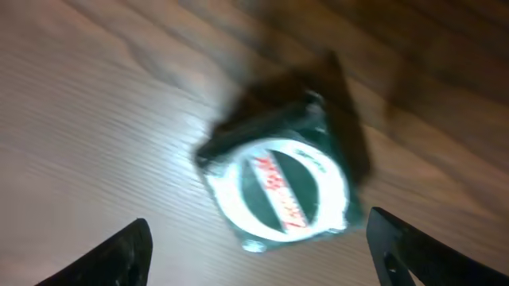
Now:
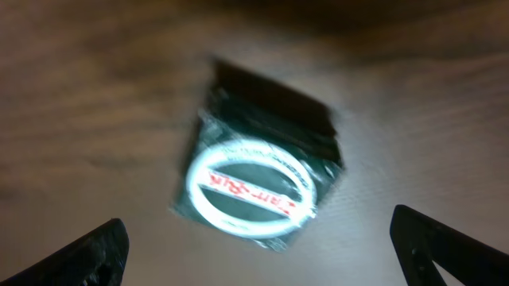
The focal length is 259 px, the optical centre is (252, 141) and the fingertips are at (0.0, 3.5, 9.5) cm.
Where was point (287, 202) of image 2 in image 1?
[299, 221]
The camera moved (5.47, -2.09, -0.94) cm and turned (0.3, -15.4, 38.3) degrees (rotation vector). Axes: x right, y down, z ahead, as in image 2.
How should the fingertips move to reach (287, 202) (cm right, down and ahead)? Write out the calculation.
Match in image 1: (299, 221)
Lens distortion: small
With the camera's turn undone = (299, 221) rotated by (-0.3, 15.4, -38.3) degrees = (418, 156)
Parallax in x = 418 - 287 = 131 px
Pixels from centre = 418 - 252 = 166 px
Depth = (focal length * move right - pixels from centre * move ahead) / parallax = (259 * 5.47 - 166 * (-0.94)) / 131 = (1416.73 - (-156.04)) / 131 = 1572.77 / 131 = 12.0 cm
Right of the camera = (x - centre x) * depth / focal length = (287 - 252) * 12.0 / 259 = 1.6 cm
Down from the camera = (y - centre y) * depth / focal length = (202 - 141) * 12.0 / 259 = 2.8 cm
Offset = (right, down, depth) - fingertips = (1.6, 2.8, 12.0) - (0.0, 3.5, 9.5) = (1.6, -0.7, 2.5) cm
Between the fingers? no
